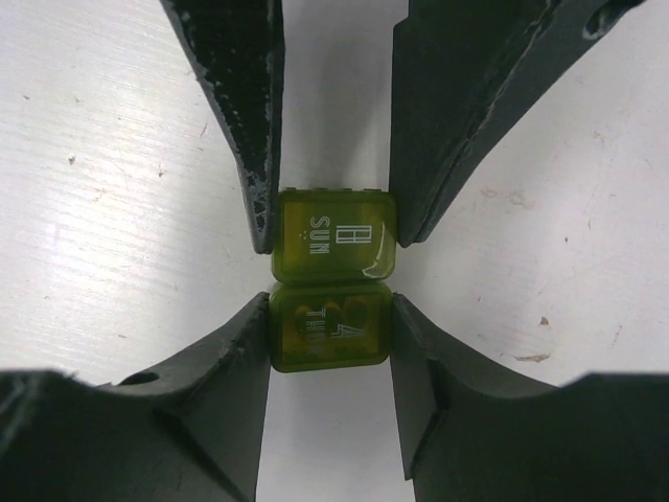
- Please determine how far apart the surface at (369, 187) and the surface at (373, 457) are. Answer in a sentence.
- The direct distance between the surface at (369, 187) and the surface at (373, 457) works out to 110 mm.
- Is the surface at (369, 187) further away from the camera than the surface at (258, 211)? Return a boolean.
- True
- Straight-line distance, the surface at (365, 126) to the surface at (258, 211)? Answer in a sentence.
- The real-world distance between the surface at (365, 126) and the surface at (258, 211) is approximately 68 mm.
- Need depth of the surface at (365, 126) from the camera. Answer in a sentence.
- From the viewpoint of this photo, the surface at (365, 126) is 150 mm away.
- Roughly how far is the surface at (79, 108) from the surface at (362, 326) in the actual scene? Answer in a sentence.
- The vector from the surface at (79, 108) to the surface at (362, 326) has a length of 120 mm.
